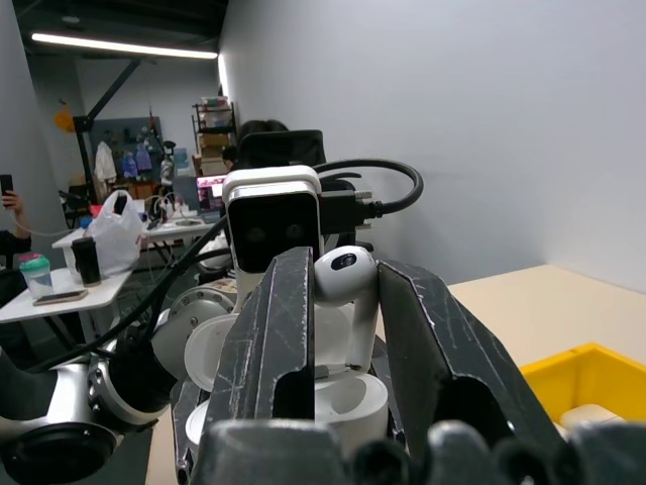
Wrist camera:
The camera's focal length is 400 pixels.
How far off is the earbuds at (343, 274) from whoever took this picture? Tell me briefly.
The range from the camera to the earbuds at (343, 274) is 9.6 centimetres.

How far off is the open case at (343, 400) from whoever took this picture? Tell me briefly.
The range from the camera to the open case at (343, 400) is 10.8 centimetres.

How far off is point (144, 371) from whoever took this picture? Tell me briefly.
The range from the camera to point (144, 371) is 26.7 centimetres.

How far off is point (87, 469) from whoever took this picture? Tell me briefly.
The range from the camera to point (87, 469) is 27.2 centimetres.

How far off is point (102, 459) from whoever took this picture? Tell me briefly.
The range from the camera to point (102, 459) is 27.5 centimetres.

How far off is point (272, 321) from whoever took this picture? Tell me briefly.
The range from the camera to point (272, 321) is 6.6 centimetres.

